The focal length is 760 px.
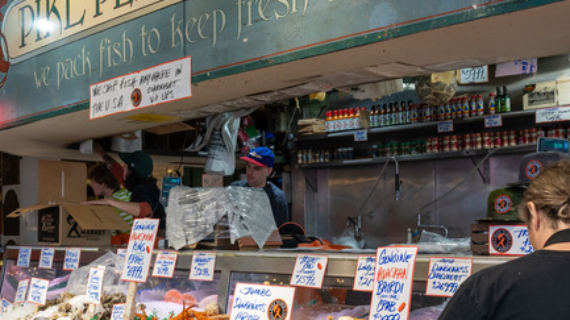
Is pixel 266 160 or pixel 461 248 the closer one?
pixel 461 248

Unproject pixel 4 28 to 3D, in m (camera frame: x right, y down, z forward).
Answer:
(-2.08, -0.98, 5.53)

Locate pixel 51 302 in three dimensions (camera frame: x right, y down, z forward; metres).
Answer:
(-1.36, 0.83, 4.36)

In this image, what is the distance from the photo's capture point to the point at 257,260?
10.6 ft

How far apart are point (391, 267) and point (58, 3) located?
3.45m

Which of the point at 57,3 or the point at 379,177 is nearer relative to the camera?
the point at 57,3

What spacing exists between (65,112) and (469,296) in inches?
140

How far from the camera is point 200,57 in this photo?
12.3 ft

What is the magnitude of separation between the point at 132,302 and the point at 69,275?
62.6 inches

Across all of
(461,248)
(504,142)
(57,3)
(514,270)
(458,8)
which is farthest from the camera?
(504,142)

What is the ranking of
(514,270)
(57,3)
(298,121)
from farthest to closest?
(298,121), (57,3), (514,270)

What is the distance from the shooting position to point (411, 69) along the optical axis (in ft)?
10.9

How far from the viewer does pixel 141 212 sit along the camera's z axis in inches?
203

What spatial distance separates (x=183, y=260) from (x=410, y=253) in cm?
162

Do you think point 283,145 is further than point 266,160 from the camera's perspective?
Yes

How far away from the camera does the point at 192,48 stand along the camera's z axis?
3815 mm

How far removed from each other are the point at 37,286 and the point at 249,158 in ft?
5.46

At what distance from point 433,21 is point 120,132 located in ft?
10.2

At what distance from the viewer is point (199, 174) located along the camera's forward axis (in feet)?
37.0

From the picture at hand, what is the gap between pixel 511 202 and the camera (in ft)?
9.37

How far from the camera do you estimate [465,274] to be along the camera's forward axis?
2431 millimetres

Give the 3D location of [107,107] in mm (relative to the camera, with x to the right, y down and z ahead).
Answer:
(-999, -296, 4213)

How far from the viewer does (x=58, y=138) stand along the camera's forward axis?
5.74 m
